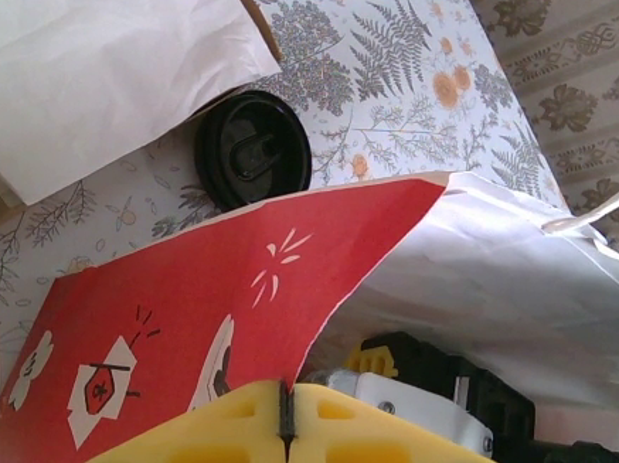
Distance from camera to the white paper bag at (87, 24) minus distance to the point at (142, 285): what is it? Report lengths in mm. Digits only.
117

How far back from the lens is the point at (278, 281)? Report lengths in mm. Digits only.
119

camera to the point at (267, 300) distance pls
Report lengths in mm. Digits only.
118

depth from camera for the point at (220, 293)
Report lengths in mm. Digits only.
137

Distance of the point at (67, 232) from camera < 160 mm? Return a boolean.
False

Estimate how far from the lens the point at (289, 27) is. Report lengths in mm. Digits only.
465

Estimate how far from the lens the point at (479, 96) is. Report lengths in mm. Digits only.
640

